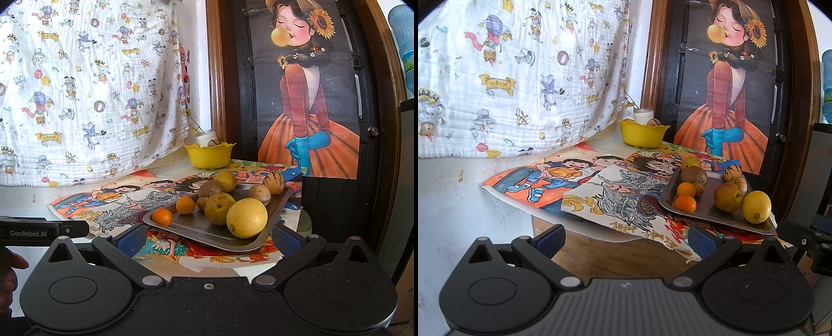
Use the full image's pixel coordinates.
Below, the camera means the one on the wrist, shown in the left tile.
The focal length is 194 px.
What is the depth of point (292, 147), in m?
0.974
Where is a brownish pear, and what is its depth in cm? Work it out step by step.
Pixel: (219, 208)
Edge pixels: (212, 222), (224, 192)
Span in pixels = sqrt((224 - 212)^2 + (222 - 192)^2) = 32 px
Real span ≈ 4.9 cm
Depth = focal length * real span / span in pixels = 194 * 4.9 / 32 = 29.7 cm
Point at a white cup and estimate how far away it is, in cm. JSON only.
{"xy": [206, 137], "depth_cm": 75.4}
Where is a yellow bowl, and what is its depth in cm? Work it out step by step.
Pixel: (209, 155)
Edge pixels: (189, 157), (230, 155)
Span in pixels = sqrt((230 - 189)^2 + (157 - 155)^2) = 41 px
Real span ≈ 16.8 cm
Depth = focal length * real span / span in pixels = 194 * 16.8 / 41 = 79.5 cm
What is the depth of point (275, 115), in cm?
97.7
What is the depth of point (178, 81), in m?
0.740
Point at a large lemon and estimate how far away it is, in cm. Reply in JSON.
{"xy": [246, 217], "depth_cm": 23.9}
